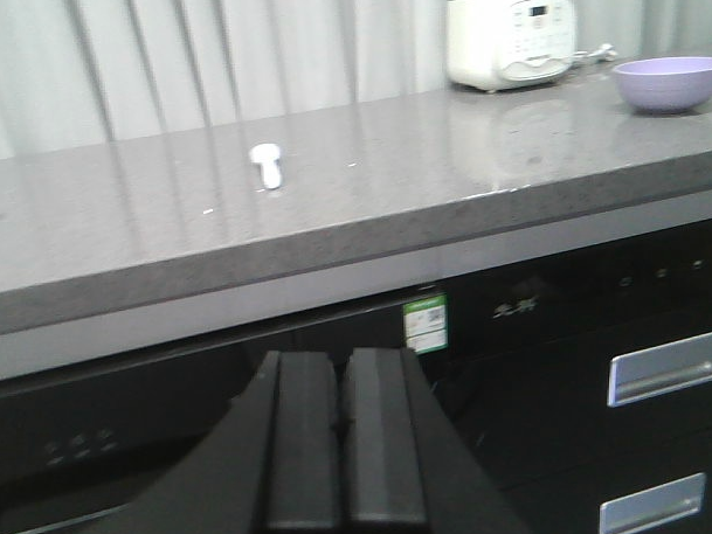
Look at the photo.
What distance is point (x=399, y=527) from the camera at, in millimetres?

about 73 mm

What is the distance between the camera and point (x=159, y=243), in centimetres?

about 55.6 cm

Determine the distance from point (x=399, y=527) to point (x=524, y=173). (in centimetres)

about 58.3 cm

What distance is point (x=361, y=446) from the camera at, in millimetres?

about 88 mm

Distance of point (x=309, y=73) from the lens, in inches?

about 43.5 in

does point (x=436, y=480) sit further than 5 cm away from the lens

yes

